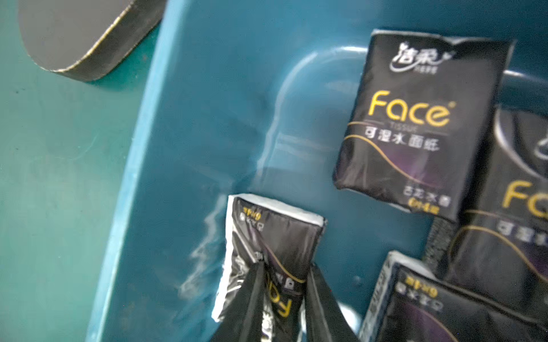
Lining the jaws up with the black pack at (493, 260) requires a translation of 7.6 centimetres right and 3.1 centimetres up.
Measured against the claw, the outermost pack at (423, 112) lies right.
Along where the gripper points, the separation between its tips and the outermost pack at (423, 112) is 1.2 centimetres.
